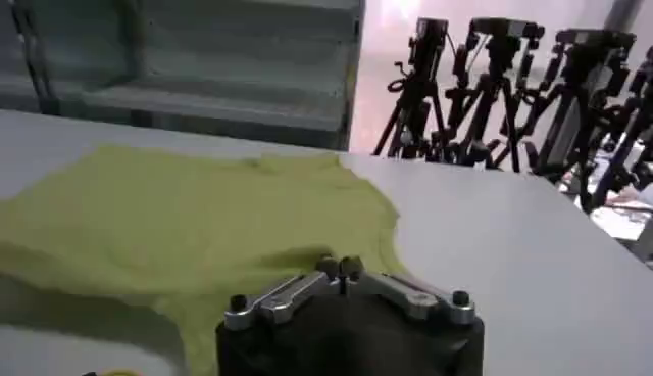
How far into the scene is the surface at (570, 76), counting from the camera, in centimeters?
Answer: Around 115.4 centimeters
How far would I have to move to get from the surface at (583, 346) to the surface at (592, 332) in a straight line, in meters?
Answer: Around 0.028 meters
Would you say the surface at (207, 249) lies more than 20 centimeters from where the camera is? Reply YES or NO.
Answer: YES
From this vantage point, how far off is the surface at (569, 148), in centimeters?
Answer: Around 121.8 centimeters
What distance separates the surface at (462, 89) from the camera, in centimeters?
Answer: Around 113.4 centimeters
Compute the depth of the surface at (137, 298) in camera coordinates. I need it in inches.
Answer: Around 11.8 inches
